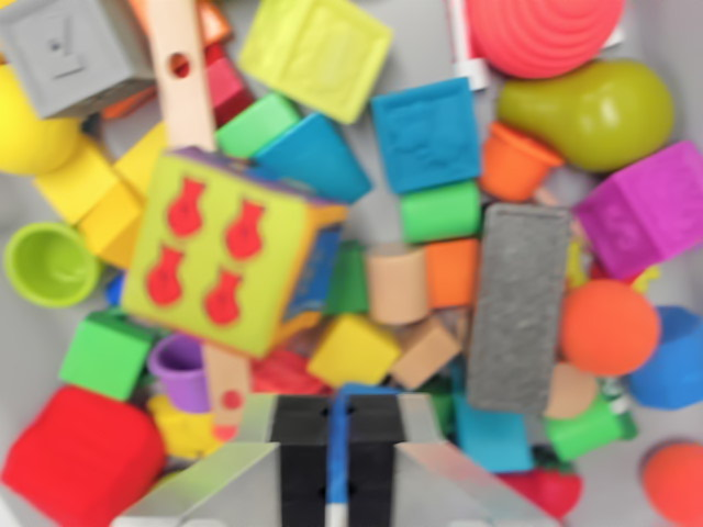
[request] Give me the depth of the point at column 453, row 220. Give it in cm.
[reply] 34.3 centimetres or so.
[request] 67 centimetres: is the point at column 173, row 24 farther than that from the camera?
[reply] No
[request] Based on this photo, what's the distance between the point at column 558, row 88 and the point at column 664, row 86, in cm?
[reply] 5.8 centimetres or so.
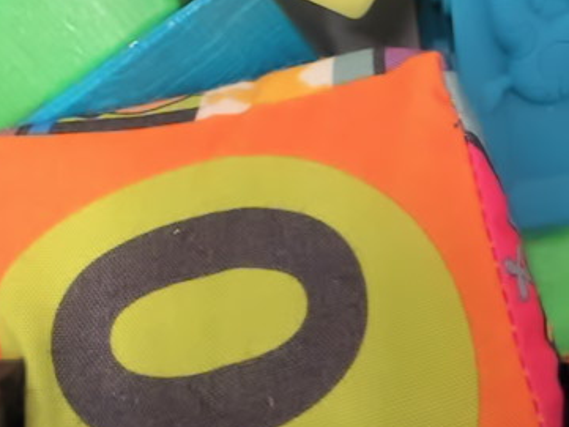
[request] Give me the depth of the point at column 404, row 252. Give it in cm.
[reply] 10.2 centimetres or so.
[request] 4 centimetres: is the point at column 2, row 197 farther than that from the camera?
[reply] Yes
[request] Based on this photo, what's the distance between the point at column 2, row 197 and the point at column 404, row 252, in cm?
[reply] 5.4 centimetres or so.
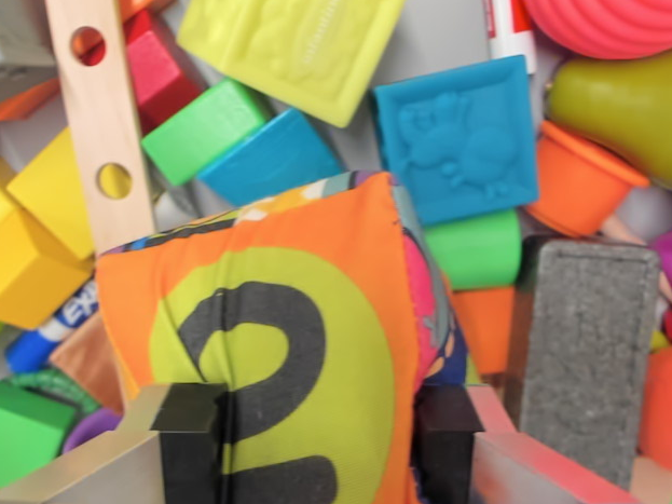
[request] Give me the depth of the point at column 123, row 154. Give it in cm.
[reply] 21.4 centimetres or so.
[request] 50 centimetres: is the point at column 255, row 121 farther than that from the camera?
[reply] No
[request] Based on this photo, what's the distance between the point at column 617, row 31 and the point at column 209, row 85, in cm?
[reply] 16.4 centimetres or so.
